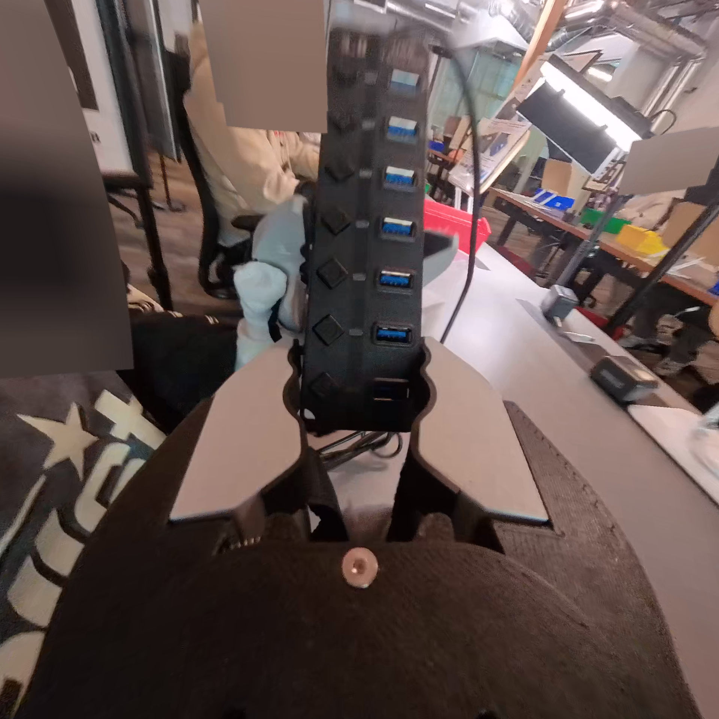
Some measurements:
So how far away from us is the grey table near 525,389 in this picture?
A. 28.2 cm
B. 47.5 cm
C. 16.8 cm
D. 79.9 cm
B. 47.5 cm
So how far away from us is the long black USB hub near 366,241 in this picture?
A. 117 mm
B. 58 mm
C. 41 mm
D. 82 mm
A. 117 mm
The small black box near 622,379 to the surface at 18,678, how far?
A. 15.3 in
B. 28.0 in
B. 28.0 in
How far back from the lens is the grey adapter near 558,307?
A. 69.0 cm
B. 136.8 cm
A. 69.0 cm
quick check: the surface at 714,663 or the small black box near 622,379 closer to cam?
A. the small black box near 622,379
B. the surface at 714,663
B. the surface at 714,663
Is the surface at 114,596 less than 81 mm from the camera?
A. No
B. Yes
B. Yes
